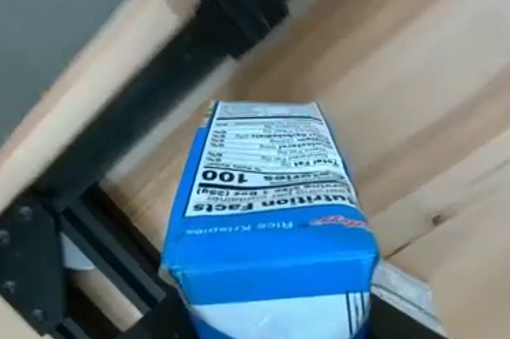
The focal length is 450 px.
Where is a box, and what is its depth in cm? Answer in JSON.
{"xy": [270, 258], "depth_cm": 6.5}
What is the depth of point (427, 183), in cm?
18.5
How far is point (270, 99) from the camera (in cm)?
18.6
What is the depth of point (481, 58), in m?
0.165
